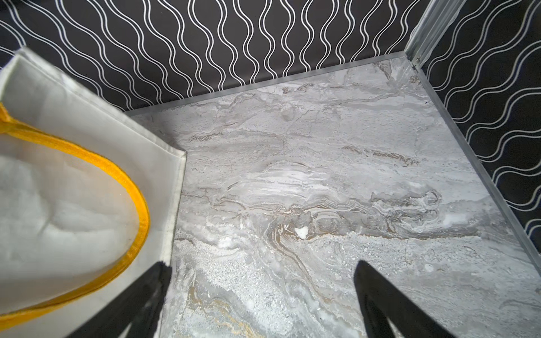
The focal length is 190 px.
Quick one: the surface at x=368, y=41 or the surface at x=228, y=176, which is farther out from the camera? the surface at x=368, y=41
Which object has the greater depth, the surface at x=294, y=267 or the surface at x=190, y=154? the surface at x=190, y=154
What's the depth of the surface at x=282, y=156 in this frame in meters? 0.367 meters
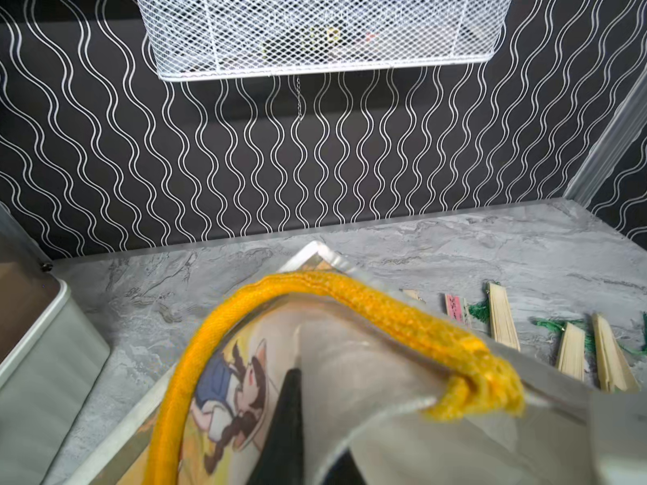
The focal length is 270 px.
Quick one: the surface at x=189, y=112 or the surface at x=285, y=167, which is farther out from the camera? the surface at x=285, y=167
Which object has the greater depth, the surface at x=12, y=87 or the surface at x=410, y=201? the surface at x=410, y=201
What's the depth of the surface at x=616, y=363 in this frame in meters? 0.385 meters
